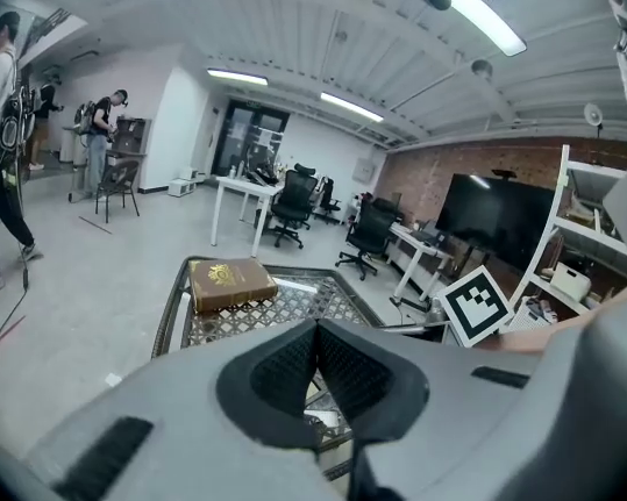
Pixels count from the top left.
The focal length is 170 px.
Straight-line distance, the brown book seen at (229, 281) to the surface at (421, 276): two hundred seventy-six centimetres.
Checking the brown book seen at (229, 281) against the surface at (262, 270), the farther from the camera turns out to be the surface at (262, 270).
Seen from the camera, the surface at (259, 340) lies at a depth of eight centimetres.
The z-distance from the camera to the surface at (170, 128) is two hundred nineteen centimetres.
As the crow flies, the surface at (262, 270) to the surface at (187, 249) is one hundred fifty-three centimetres.
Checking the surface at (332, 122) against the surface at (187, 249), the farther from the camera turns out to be the surface at (332, 122).
